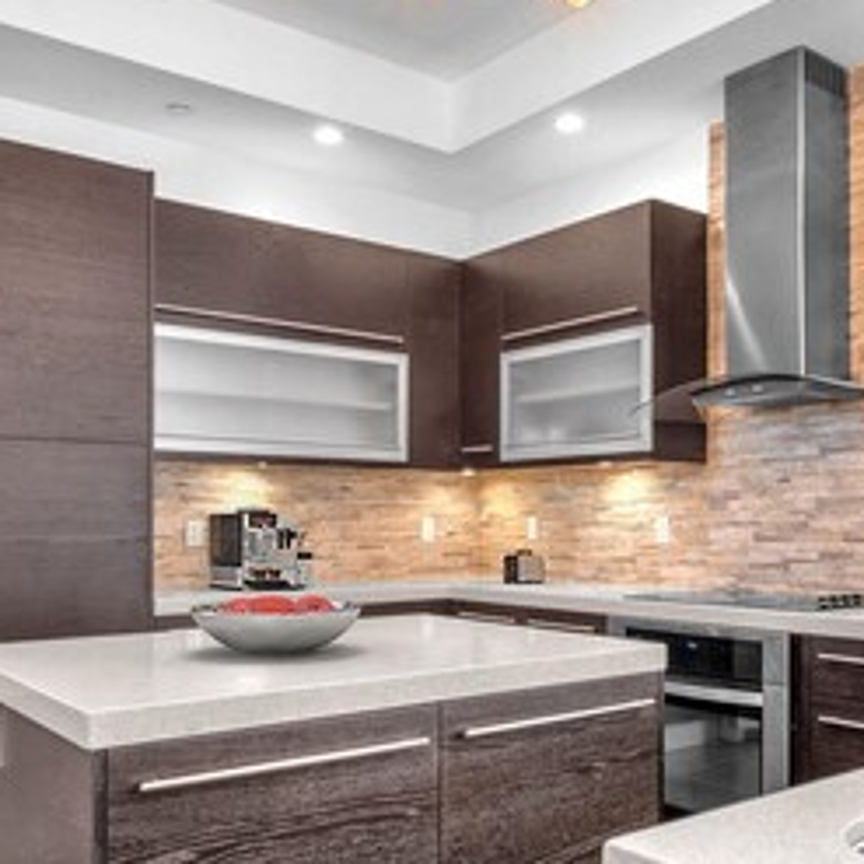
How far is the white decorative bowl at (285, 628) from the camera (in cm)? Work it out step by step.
Edge pixels: (195, 621), (356, 620)
Real size ≈ 30.5 cm
Size in pixels = sqrt((356 - 195)^2 + (621 - 620)^2) = 161 px
Focal length ≈ 1030 px
Distance = focal length * real size / size in pixels = 1030 * 30.5 / 161 = 195.1 cm
